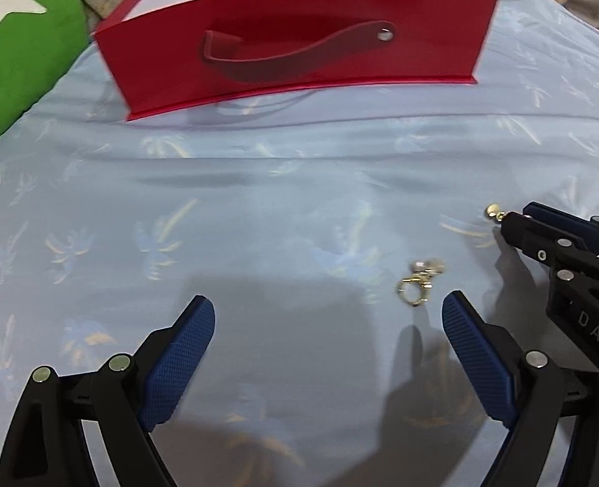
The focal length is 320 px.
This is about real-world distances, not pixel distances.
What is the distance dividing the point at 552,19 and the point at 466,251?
20.94 inches

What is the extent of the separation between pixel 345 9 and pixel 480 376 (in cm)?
22.8

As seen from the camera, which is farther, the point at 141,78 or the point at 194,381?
the point at 141,78

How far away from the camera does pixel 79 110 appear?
0.264 metres

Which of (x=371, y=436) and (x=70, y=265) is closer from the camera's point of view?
(x=371, y=436)

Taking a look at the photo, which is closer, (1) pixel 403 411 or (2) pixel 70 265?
(1) pixel 403 411

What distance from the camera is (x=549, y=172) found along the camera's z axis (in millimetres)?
170

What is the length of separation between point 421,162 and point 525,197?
0.244ft

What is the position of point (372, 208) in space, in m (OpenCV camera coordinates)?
(0.040, -0.019, 0.168)

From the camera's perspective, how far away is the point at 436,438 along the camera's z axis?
0.350 feet

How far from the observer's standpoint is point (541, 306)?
128mm

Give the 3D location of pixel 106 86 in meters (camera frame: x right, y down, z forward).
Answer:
(-0.228, -0.170, 0.281)

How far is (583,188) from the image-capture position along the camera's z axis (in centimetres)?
16.0

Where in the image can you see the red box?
(298, 44)

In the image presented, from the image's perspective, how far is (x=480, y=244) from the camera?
0.494 feet

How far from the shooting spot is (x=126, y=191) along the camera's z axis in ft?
0.626

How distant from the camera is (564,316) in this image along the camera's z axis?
8.1 cm

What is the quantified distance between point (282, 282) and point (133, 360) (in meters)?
0.086
